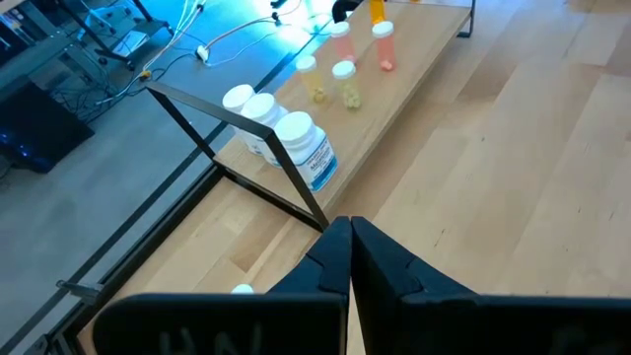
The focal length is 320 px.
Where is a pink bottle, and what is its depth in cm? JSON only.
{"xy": [385, 28], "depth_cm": 41.6}
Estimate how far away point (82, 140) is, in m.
2.086
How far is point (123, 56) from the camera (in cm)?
238.0
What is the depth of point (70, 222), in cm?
165.0
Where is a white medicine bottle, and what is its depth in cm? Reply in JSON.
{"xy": [303, 138], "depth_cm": 28.9}
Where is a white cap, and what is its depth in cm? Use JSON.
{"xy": [342, 70], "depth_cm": 38.7}
